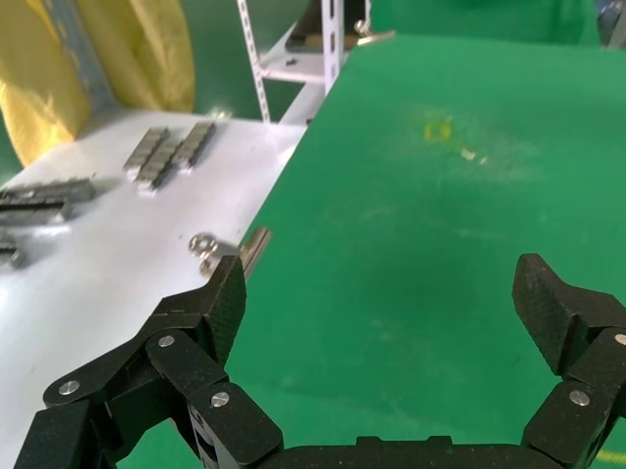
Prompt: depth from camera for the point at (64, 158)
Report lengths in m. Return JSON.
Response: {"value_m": 0.739}

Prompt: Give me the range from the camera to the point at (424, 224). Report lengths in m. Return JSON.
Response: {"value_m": 0.408}

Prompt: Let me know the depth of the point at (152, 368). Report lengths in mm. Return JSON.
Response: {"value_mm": 107}

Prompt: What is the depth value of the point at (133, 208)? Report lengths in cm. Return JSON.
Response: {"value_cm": 63.3}

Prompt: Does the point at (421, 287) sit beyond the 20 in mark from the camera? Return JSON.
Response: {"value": false}

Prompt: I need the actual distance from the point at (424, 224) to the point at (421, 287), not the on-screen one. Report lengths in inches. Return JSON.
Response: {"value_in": 3.1}

